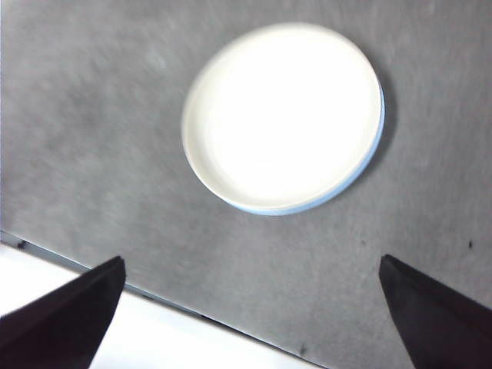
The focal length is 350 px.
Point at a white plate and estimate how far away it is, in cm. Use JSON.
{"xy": [280, 115], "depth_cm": 37.6}
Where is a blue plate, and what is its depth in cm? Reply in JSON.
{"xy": [374, 143], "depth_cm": 31.1}
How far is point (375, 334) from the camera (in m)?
0.283
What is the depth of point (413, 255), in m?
0.290
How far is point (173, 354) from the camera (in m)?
0.340
